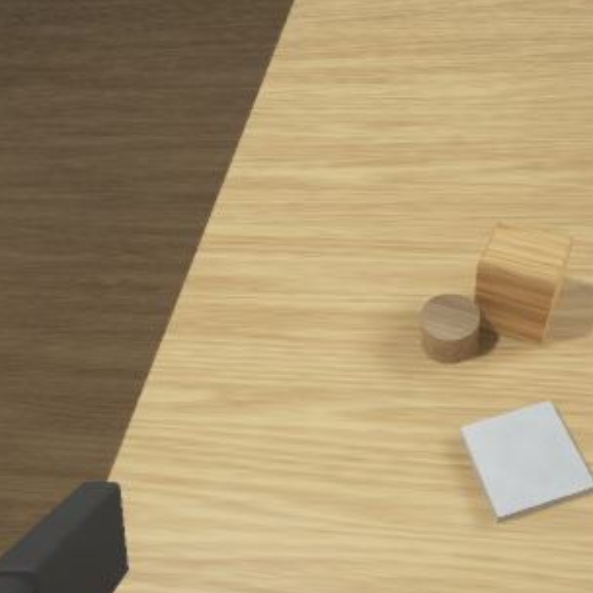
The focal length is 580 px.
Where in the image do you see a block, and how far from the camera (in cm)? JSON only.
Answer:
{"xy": [521, 279], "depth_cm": 26.2}

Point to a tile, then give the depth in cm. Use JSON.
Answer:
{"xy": [525, 461], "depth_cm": 24.4}

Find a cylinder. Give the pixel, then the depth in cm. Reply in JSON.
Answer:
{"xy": [449, 328], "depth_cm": 28.4}

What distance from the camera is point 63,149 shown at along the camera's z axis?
1851mm

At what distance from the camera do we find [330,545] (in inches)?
9.72

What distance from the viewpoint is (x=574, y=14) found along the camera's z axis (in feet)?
1.641

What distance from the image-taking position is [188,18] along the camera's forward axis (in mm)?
2281

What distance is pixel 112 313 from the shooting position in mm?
1375

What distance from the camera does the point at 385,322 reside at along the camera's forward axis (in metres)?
0.322

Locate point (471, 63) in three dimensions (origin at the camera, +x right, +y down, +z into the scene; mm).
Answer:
(145, -189, 478)

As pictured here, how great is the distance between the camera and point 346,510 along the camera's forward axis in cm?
25.6

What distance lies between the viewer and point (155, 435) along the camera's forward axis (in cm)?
30.4
